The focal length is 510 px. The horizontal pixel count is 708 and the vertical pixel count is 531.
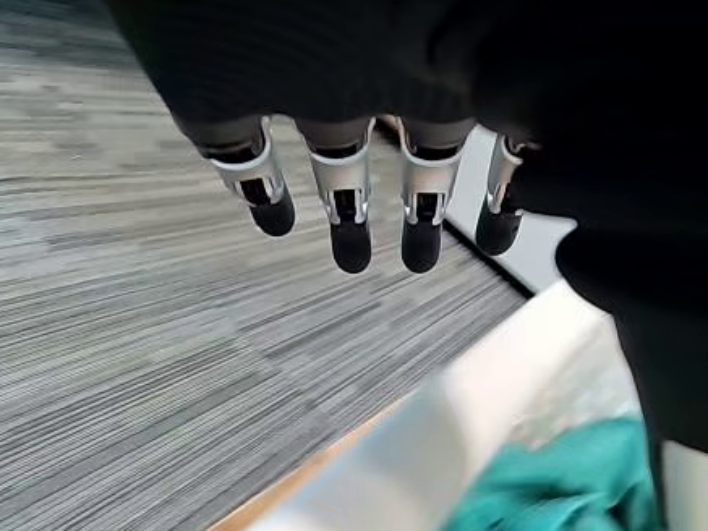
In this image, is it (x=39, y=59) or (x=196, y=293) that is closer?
(x=196, y=293)

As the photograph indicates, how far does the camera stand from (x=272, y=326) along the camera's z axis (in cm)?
79.4

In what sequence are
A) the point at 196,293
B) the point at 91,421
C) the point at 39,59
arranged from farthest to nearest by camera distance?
the point at 39,59
the point at 196,293
the point at 91,421

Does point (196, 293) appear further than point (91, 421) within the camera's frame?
Yes

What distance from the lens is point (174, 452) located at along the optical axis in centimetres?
60.0

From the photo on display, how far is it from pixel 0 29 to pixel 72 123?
0.26 metres

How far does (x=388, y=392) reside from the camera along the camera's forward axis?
2.622 ft

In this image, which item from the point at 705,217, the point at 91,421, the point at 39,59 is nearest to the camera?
the point at 705,217

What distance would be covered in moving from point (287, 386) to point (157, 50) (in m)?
0.68

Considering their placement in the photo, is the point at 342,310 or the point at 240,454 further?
the point at 342,310

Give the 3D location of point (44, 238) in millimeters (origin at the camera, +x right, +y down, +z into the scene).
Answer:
(-414, -31, 746)

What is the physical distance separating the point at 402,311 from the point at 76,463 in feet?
1.88

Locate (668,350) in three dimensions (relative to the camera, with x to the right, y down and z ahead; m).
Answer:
(0.035, 0.009, 0.054)

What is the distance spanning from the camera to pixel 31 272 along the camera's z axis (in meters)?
0.70

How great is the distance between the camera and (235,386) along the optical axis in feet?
2.28

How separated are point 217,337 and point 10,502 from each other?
0.988ft

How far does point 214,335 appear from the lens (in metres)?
0.74

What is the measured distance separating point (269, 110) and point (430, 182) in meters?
0.07

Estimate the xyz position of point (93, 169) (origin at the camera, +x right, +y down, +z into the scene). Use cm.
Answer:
(-40.6, -14.5, 87.9)

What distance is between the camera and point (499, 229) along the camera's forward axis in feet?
0.50

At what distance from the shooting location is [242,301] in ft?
2.64

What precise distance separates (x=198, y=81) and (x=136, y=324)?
686mm

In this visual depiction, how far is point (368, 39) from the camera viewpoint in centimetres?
6.4
